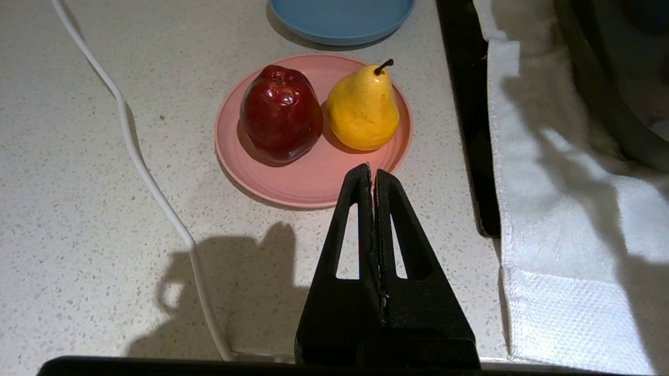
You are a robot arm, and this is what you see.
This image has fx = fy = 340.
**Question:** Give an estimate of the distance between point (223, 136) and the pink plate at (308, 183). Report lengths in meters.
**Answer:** 0.093 m

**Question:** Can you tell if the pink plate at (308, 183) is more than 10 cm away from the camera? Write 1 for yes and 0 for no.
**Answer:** 1

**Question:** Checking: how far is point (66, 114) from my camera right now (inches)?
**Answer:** 14.0 in

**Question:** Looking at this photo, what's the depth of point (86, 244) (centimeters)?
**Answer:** 28.9 cm

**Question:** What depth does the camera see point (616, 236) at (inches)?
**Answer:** 11.5 in

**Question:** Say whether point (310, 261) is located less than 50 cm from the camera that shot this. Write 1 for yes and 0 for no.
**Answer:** 1

